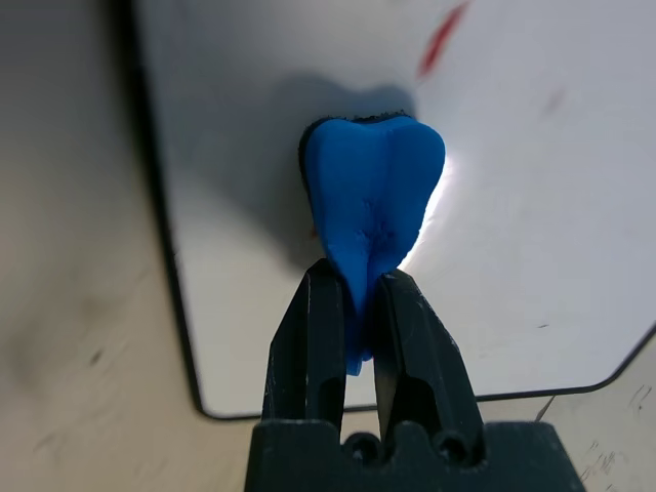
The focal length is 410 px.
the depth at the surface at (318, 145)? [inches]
3.8 inches
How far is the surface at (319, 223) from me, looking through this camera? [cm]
10.4 centimetres
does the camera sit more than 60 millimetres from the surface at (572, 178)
yep
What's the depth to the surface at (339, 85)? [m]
0.096 metres
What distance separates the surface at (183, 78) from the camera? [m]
0.090 metres
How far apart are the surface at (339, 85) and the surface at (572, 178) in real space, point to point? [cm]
7.9 centimetres
